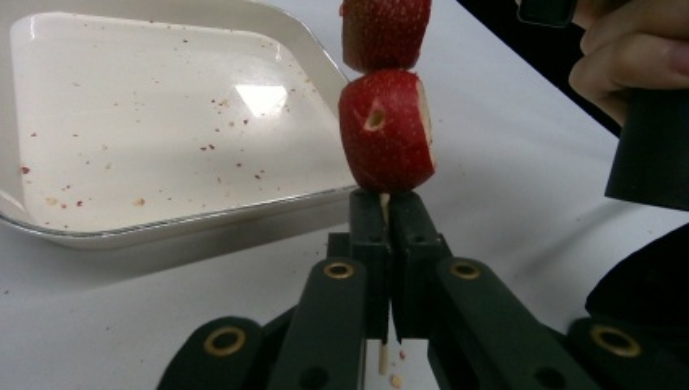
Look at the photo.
**Question:** What is the distance between the camera and the thin wooden skewer at (384, 197), in centimetres?
**Answer:** approximately 9.6 cm

**Question:** the depth at point (51, 333), in centimetres?
**Answer:** approximately 9.3 cm

**Question:** What distance separates point (296, 30) from the camera, in centimetres?
**Answer:** approximately 22.1 cm

